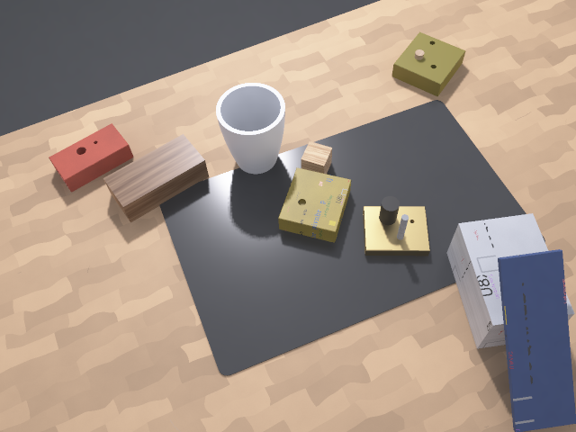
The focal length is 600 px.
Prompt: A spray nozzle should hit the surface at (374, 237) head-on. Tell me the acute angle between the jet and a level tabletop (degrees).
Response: approx. 90 deg

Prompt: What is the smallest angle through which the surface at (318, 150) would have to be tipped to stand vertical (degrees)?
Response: approx. 90 deg

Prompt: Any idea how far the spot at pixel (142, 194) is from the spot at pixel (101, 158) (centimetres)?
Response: approx. 7 cm

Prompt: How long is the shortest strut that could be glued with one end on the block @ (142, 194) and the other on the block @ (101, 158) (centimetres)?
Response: approx. 3 cm

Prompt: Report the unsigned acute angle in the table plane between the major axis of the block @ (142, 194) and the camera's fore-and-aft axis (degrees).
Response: approx. 57 deg

